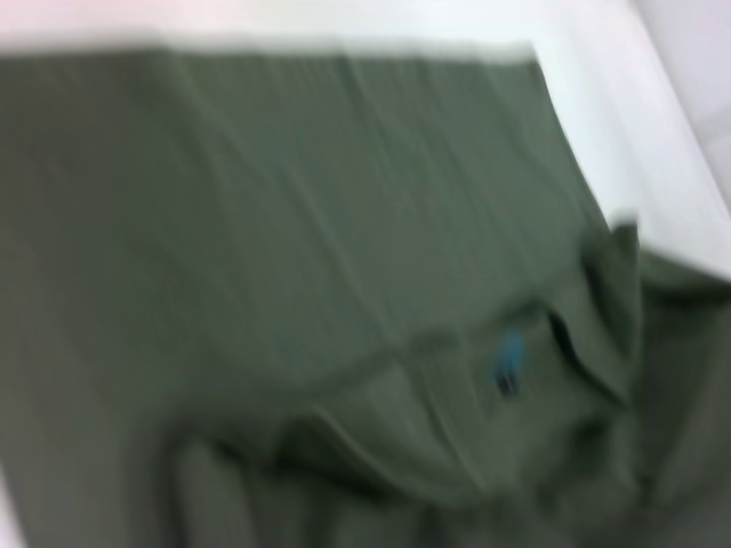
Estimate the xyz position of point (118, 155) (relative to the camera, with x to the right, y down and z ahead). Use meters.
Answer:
(-0.098, -0.050, 0.288)

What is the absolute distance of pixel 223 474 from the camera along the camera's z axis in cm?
27.0

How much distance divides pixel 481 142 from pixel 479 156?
1.6cm

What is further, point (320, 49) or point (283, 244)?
point (320, 49)

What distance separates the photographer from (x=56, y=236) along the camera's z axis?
0.851ft

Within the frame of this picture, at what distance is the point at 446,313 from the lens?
15.81 inches

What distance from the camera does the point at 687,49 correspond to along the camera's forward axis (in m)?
0.81

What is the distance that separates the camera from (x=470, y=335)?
1.344ft

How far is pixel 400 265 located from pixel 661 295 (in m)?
0.31

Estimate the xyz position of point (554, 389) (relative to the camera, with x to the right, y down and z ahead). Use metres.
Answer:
(0.127, 0.073, 0.452)

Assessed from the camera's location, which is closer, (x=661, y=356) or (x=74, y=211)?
(x=74, y=211)

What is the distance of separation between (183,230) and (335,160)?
0.11 metres

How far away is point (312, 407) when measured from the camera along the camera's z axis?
0.30 m

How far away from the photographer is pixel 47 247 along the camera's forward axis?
256 millimetres

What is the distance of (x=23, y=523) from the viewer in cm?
22.3

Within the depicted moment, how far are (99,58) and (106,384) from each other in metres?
0.14

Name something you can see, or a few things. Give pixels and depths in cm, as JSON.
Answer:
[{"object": "shirt", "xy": [287, 228], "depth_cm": 33.9}]

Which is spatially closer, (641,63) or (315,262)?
(315,262)
